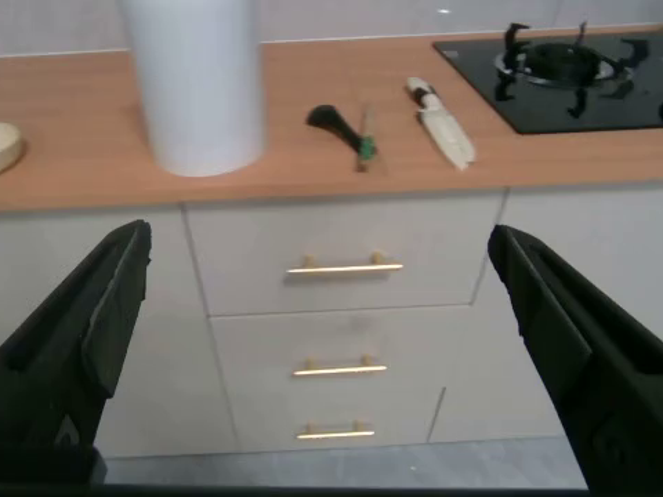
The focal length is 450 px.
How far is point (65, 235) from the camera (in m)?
0.50
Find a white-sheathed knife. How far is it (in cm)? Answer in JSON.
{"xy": [438, 123], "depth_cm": 52.1}
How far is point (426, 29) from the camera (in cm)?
83.0
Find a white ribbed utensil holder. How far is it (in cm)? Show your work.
Position in the image: (195, 83)
Edges: (141, 89), (261, 82)
Size in pixels = sqrt((261 - 141)^2 + (89 - 82)^2) = 120 px
Actual size ≈ 11.6 cm
Distance = focal length * actual size / size in pixels = 450 * 11.6 / 120 = 43.5 cm
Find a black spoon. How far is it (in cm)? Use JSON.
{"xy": [332, 123], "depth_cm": 52.2}
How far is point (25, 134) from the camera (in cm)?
55.5
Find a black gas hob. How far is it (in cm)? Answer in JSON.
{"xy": [580, 69], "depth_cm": 61.4}
